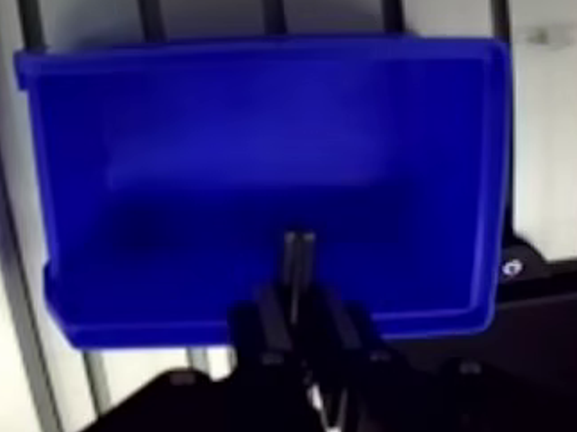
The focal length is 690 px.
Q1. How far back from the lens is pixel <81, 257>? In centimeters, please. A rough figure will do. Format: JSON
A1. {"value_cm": 27}

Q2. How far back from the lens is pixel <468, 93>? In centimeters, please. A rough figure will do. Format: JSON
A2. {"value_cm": 23}

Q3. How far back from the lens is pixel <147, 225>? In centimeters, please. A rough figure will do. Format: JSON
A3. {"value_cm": 29}

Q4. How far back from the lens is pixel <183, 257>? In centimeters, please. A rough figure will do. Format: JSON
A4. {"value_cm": 28}

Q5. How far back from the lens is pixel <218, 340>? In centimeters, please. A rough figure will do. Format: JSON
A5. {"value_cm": 24}

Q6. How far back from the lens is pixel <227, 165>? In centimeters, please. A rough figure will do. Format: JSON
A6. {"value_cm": 29}

